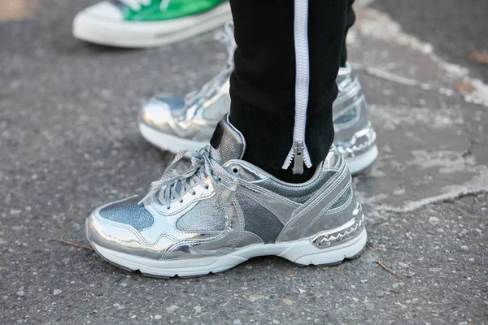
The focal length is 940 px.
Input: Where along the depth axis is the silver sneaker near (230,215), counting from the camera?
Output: 36.5 in
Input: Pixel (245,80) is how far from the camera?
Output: 34.3 in
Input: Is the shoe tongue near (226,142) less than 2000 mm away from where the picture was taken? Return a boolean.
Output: True
